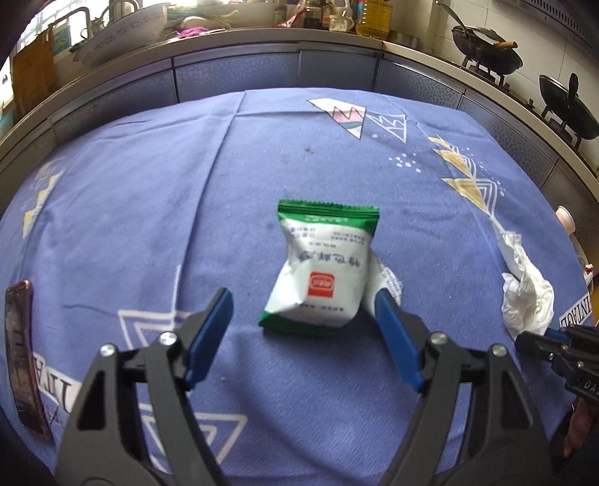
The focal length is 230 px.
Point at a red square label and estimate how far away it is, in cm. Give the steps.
Location: (321, 285)
Opposite edges: (309, 283), (334, 286)
Span in pixels = sqrt((334 - 309)^2 + (286 - 283)^2) = 25 px
Physical span: about 1.2 cm
Depth = focal length * physical span / span in pixels = 230 * 1.2 / 25 = 11.0 cm
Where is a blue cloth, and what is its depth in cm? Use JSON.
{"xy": [157, 209], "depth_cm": 16.7}
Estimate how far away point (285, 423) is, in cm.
9.2
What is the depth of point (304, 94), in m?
0.323
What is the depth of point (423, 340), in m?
0.073
